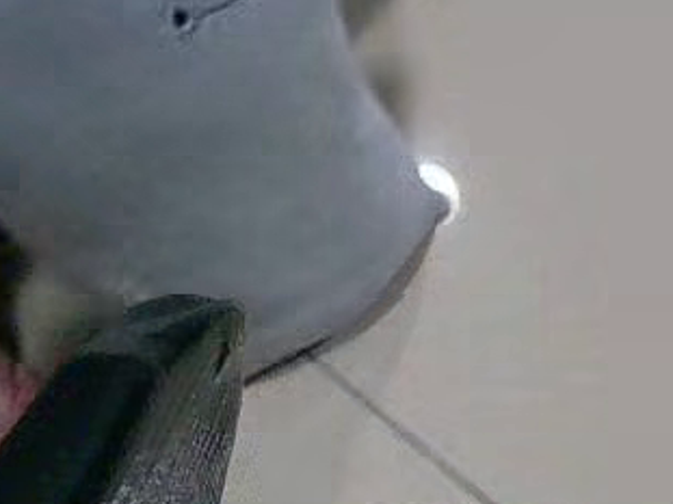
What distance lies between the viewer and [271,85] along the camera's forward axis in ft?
1.554

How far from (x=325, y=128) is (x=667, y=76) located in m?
0.410

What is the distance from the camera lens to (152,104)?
44.1cm

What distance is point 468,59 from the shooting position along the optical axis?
0.802 m

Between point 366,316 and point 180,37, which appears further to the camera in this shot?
point 366,316

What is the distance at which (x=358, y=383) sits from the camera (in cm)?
65.8

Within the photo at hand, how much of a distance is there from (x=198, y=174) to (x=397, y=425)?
0.853 ft

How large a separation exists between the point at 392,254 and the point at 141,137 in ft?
0.778

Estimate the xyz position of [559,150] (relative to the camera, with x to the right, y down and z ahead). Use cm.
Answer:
(19.2, -8.8, 74.5)

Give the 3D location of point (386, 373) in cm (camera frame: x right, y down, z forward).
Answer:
(3.7, 9.1, 65.9)

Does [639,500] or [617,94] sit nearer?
[639,500]

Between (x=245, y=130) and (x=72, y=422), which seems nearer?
(x=72, y=422)

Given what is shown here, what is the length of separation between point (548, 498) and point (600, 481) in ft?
0.131

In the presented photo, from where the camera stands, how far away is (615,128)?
0.752 meters

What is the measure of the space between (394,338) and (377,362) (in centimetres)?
2.3

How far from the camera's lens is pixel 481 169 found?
74.0 centimetres

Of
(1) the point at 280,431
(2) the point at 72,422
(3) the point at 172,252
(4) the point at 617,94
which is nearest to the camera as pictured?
(2) the point at 72,422

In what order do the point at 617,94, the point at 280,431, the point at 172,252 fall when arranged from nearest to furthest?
the point at 172,252
the point at 280,431
the point at 617,94

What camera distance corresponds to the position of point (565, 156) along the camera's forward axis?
0.742 m

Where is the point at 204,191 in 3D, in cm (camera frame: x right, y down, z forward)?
(-7.1, -3.3, 49.0)

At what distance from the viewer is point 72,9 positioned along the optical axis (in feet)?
1.326

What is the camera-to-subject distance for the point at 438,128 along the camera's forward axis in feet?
2.513

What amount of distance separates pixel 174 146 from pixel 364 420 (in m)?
0.274
